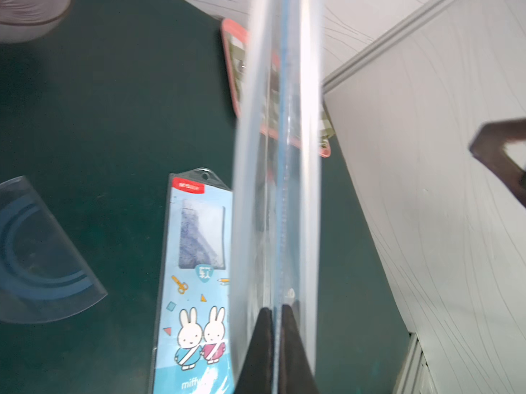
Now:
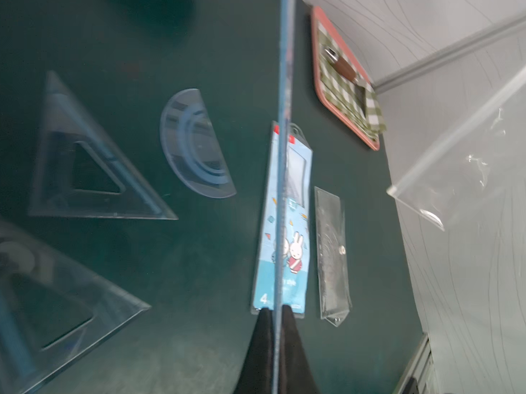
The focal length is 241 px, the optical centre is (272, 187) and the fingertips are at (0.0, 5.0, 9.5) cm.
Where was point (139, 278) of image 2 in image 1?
out of view
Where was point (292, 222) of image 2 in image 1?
[204, 296]
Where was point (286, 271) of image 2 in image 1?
[199, 367]
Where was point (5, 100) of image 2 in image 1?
out of view
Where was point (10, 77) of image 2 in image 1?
out of view
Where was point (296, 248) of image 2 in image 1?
[214, 329]
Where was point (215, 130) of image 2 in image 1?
[61, 221]
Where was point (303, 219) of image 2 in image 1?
[223, 285]
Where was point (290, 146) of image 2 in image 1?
[198, 197]
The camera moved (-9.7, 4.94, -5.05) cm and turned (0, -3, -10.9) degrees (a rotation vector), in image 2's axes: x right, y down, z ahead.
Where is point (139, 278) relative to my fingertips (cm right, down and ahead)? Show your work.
Same point in image 1: out of view, so can't triangulate
Depth ≈ 17.0 cm
Right of the camera ≈ -9.4 cm
Down from the camera ≈ 6.0 cm
From the fingertips = (right, down, depth) - fingertips = (-9.4, 6.0, 17.0) - (0.0, 5.0, 9.5) = (-9.4, 1.0, 7.5) cm
Between the fingers? no
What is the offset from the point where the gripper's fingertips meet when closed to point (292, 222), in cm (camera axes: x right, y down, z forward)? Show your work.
Same point in image 1: (204, 296)
Lens distortion: small
With the camera's turn undone = (204, 296) rotated by (0, 3, 10.9) degrees = (198, 281)
Parallax in x = 198 - 292 = -94 px
Pixels from centre = 198 - 272 = -74 px
Depth = (focal length · move right - pixels from centre · move ahead) / parallax = (241 · (-9.7) - (-74) · (-5.05)) / (-94) = (-2337.7 - 373.7) / (-94) = -2711.4 / (-94) = 28.8 cm
Right of the camera ≈ 2.4 cm
Down from the camera ≈ 3.8 cm
From the fingertips = (right, down, depth) - fingertips = (2.4, 3.8, 28.8) - (0.0, 5.0, 9.5) = (2.4, -1.2, 19.3) cm
Between the fingers? no
